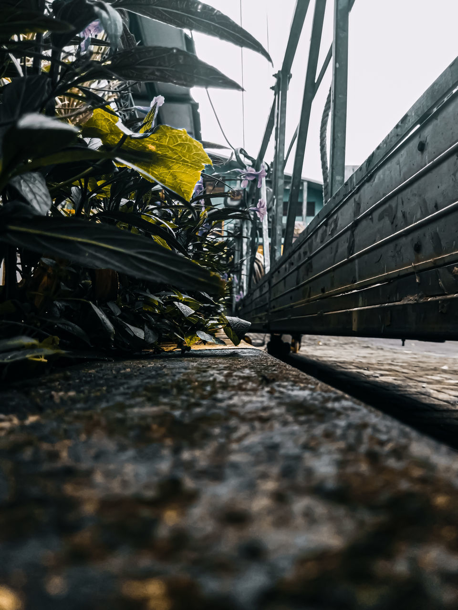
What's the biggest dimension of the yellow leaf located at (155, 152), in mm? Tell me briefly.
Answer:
About 106 mm.
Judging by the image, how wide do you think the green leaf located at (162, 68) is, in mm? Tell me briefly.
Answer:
25 mm, roughly.
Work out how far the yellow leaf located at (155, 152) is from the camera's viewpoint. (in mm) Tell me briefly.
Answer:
Estimated at 386 mm.
